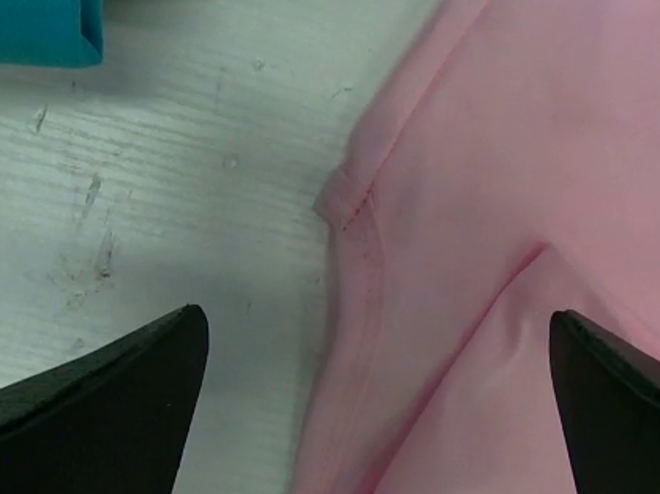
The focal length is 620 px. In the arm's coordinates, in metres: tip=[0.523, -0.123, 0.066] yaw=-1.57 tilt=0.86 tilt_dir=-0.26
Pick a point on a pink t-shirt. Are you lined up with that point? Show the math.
Pink t-shirt: pixel (657, 149)
Where the gripper would land if lowered straight down: (345, 296)
Gap right in the image: about 0.107 m
Gap up in the image: about 0.048 m
Image right, in the arm's axes = (cos(yaw), sin(yaw)) = (cos(-1.57), sin(-1.57)) = (0.001, -1.000)
Image up, in the arm's axes = (-sin(yaw), cos(yaw)) = (1.000, 0.001)
Move = gap right * image right + gap up * image up = 0.107 * (0.001, -1.000) + 0.048 * (1.000, 0.001) = (0.048, -0.107) m
Goal = tip + move = (0.523, -0.123) + (0.048, -0.107) = (0.571, -0.230) m
Distance to move = sqrt(0.048^2 + (-0.107)^2) = 0.117 m
Lined up (within 0.02 m)? 0.117 >= 0.02, so no
